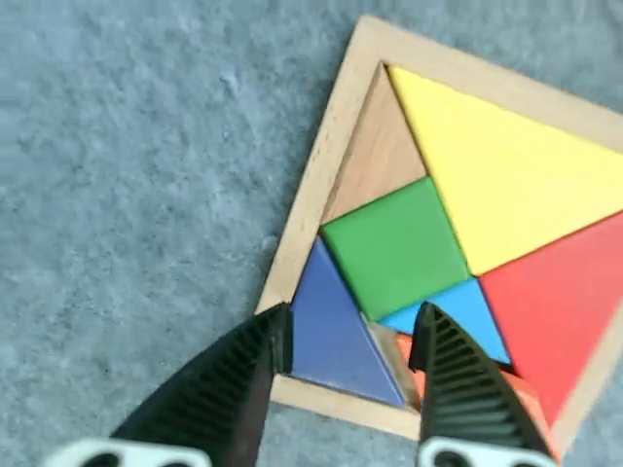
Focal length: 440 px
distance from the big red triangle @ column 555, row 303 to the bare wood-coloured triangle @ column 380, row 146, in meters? ~0.074 m
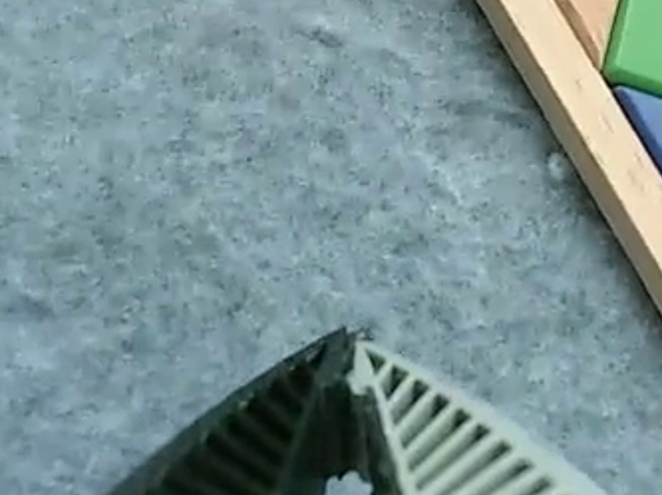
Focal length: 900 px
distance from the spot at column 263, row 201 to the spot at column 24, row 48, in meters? ~0.048 m
